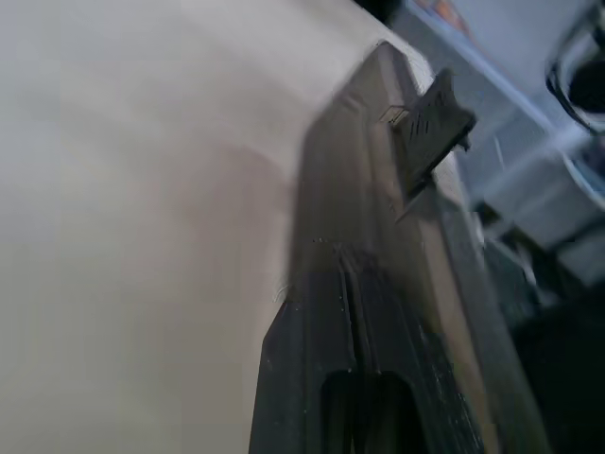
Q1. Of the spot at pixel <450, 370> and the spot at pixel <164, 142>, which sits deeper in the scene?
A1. spot at pixel <164, 142>

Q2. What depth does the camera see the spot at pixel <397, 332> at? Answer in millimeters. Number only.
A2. 63

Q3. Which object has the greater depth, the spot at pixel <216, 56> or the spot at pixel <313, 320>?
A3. spot at pixel <216, 56>

